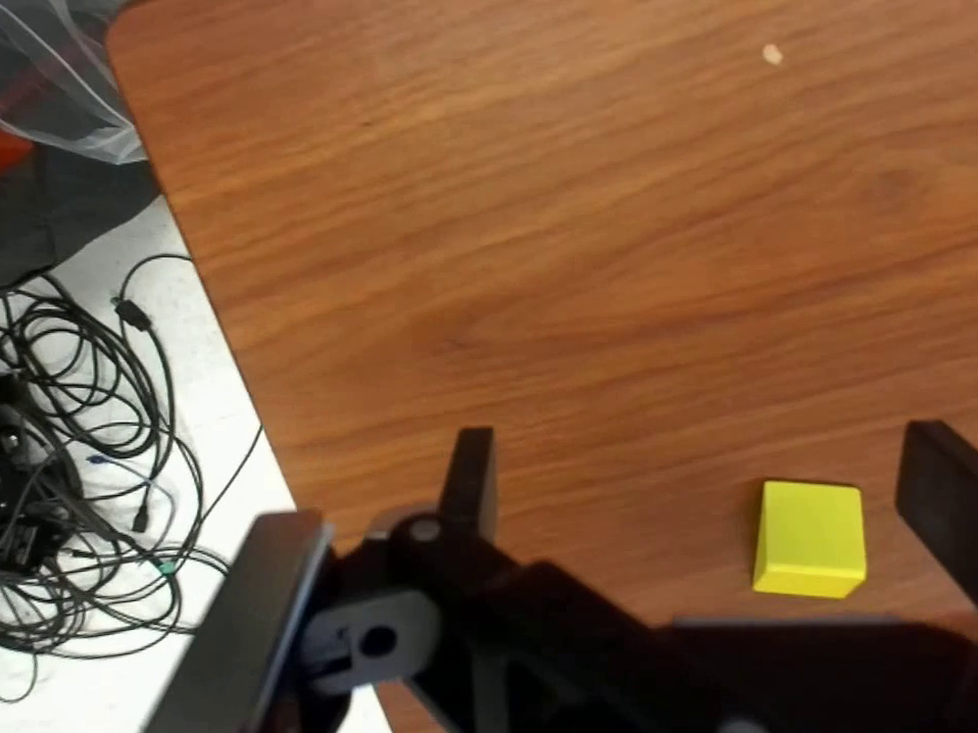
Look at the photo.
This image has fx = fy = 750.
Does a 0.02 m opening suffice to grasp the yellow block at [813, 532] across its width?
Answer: No
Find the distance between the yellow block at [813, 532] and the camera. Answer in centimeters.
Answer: 24.2 cm
